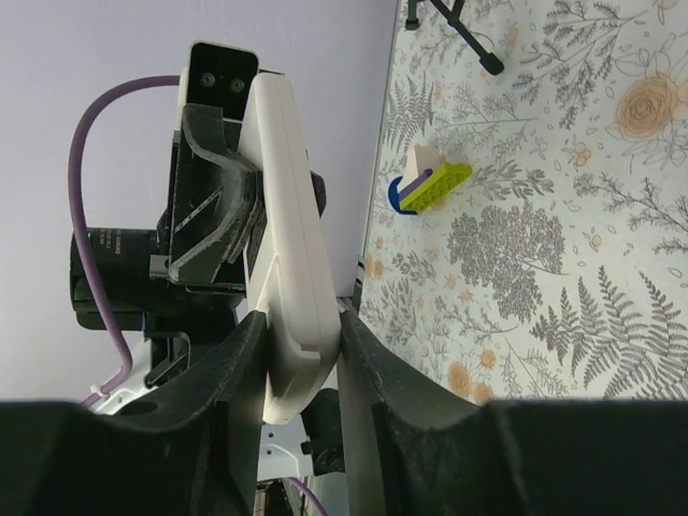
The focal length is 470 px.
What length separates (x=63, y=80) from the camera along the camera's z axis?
1.901ft

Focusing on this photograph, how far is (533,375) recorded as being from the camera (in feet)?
1.337

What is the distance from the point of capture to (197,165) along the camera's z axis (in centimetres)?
23.0

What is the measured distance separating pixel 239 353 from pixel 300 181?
0.234 feet

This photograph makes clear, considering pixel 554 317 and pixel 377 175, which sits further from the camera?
pixel 377 175

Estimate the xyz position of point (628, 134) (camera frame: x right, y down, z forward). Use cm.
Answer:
(19.2, -8.4, 33.2)

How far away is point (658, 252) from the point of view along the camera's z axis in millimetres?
312

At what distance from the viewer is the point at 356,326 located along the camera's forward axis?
12.6 centimetres

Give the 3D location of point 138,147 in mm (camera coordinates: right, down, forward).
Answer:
(-293, -157, 639)

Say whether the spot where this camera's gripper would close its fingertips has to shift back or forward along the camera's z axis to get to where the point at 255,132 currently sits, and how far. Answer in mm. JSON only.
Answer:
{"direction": "forward", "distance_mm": 31}

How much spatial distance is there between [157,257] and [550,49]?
1.145 ft

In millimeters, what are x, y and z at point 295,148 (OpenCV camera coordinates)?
(-18, -39, 164)

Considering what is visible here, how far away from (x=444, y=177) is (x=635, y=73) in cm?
19.2

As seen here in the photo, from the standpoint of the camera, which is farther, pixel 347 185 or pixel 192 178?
pixel 347 185

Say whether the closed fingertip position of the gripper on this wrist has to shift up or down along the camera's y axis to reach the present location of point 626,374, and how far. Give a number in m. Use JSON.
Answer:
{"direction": "down", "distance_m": 0.060}

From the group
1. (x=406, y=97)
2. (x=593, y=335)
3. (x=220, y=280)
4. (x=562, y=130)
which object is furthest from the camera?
(x=406, y=97)

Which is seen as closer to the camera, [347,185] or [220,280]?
[220,280]

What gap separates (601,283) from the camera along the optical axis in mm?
350

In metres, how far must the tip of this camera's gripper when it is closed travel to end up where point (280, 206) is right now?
0.037

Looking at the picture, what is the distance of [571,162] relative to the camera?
0.374 meters

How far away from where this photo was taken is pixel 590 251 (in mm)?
358

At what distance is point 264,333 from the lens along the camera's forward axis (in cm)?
12.5

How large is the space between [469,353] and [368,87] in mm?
454

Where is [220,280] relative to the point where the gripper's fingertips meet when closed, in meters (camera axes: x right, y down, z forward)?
(-0.045, -0.010, 0.066)

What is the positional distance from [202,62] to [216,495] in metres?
0.261

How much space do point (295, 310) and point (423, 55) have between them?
0.523 m

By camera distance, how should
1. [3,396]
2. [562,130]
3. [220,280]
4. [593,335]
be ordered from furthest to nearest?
1. [3,396]
2. [562,130]
3. [593,335]
4. [220,280]
